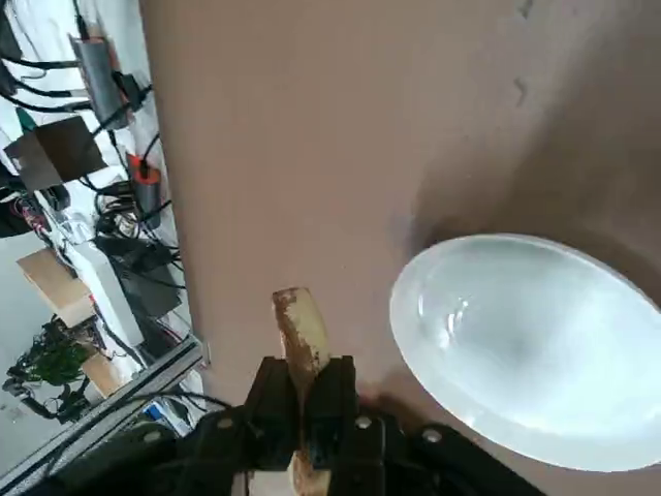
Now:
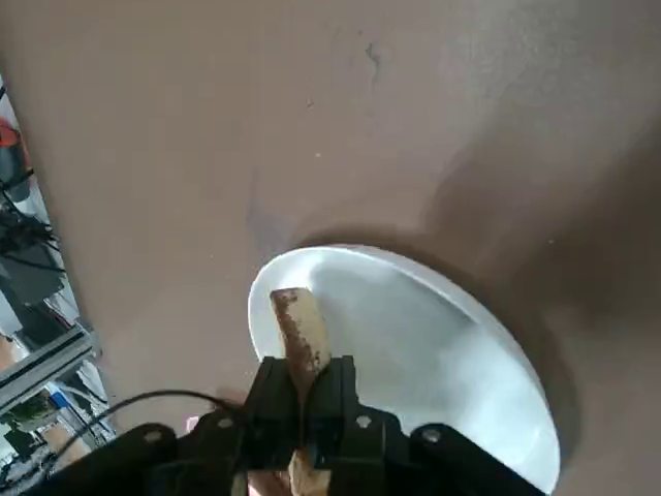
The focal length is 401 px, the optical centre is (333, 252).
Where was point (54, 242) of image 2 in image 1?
[179, 262]
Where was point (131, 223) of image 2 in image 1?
[264, 239]
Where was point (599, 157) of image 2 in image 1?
out of view
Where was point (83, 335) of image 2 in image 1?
[195, 346]
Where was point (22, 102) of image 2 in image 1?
[173, 146]
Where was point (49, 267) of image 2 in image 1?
[171, 284]
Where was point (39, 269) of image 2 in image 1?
[165, 286]
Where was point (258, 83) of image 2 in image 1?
[410, 116]
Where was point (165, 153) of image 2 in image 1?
[310, 177]
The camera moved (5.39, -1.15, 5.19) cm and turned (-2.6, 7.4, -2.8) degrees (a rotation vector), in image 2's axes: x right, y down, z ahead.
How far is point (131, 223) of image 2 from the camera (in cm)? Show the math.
Match in image 1: (264, 239)
Lens distortion: small
With the camera's turn undone = (264, 239) rotated by (2.6, -7.4, 2.8) degrees = (210, 215)
Shift in x = 210 - 131 = 79 px
Pixels from centre = 210 - 333 = -123 px
Depth = (focal length · move right - pixels from centre · move ahead) / shift = (401 · 5.39 - (-123) · 5.19) / 79 = (2161.39 - (-638.37)) / 79 = 2799.76 / 79 = 35.4 cm
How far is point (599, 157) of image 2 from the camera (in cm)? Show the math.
Match in image 1: out of view, so can't triangulate
Depth ≈ 12.1 cm
